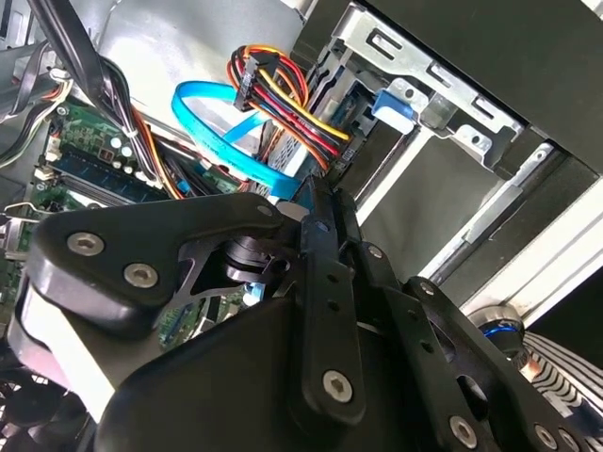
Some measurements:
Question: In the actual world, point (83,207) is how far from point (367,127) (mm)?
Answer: 274 millimeters

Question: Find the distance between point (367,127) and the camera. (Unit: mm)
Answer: 154 millimeters

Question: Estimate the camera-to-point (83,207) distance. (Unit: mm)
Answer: 321 millimeters

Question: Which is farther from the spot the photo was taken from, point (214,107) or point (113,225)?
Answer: Point (214,107)

